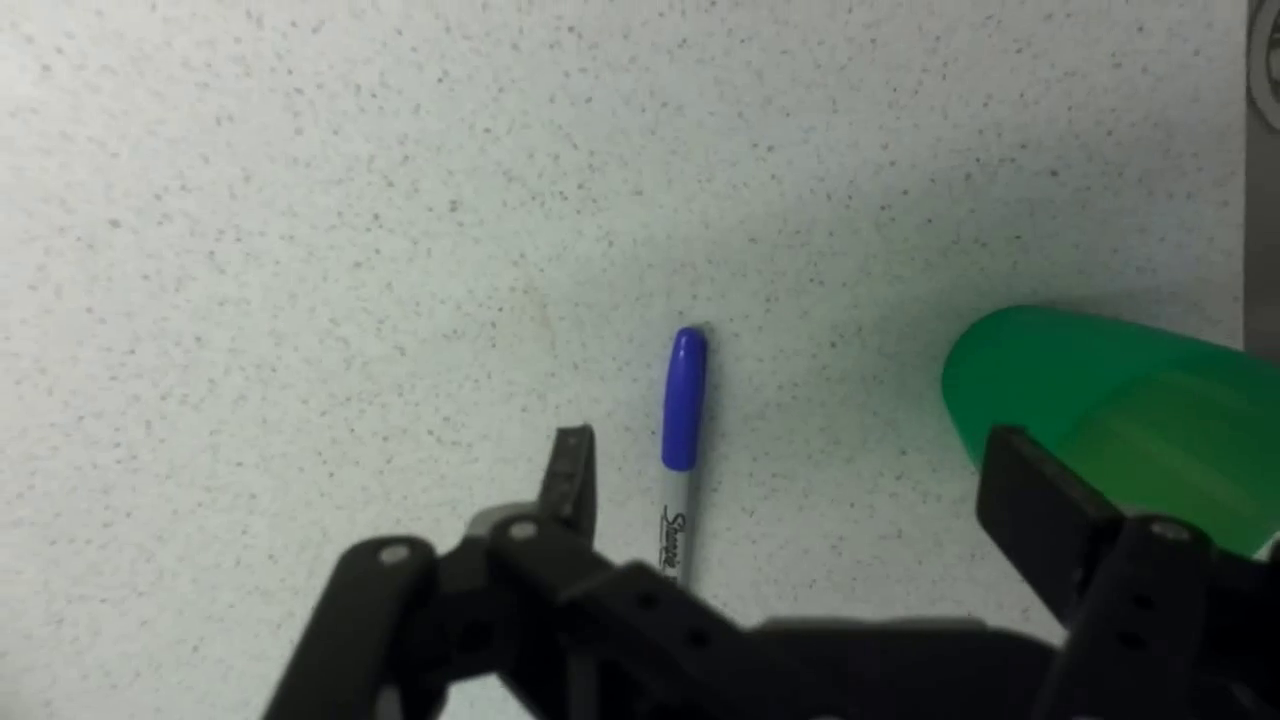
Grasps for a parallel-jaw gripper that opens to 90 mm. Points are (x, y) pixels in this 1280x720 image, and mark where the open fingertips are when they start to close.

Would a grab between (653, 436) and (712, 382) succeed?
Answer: No

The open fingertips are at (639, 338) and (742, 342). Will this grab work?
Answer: No

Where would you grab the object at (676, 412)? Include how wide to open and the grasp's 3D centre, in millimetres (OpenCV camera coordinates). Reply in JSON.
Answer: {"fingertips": [[634, 400], [731, 403]], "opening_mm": 35, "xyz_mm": [14, 14, 262]}

